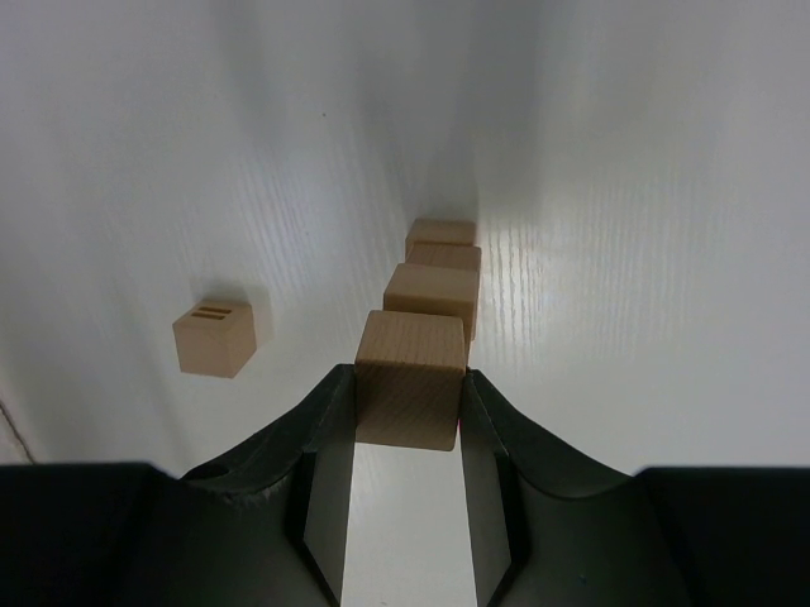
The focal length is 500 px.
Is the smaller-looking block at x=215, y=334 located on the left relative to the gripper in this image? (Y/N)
Y
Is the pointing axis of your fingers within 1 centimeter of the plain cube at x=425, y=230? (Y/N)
N
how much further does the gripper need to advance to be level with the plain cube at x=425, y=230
9.1 centimeters
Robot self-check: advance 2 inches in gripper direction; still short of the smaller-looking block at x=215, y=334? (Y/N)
Y
